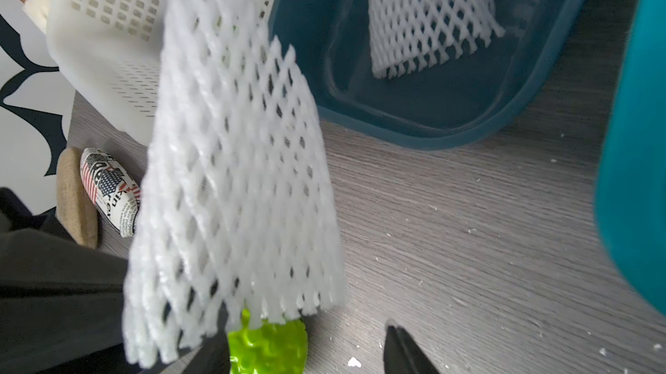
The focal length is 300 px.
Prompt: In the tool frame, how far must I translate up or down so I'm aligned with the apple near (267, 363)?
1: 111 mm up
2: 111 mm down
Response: 2

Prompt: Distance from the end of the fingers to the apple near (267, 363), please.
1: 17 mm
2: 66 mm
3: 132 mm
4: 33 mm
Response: 3

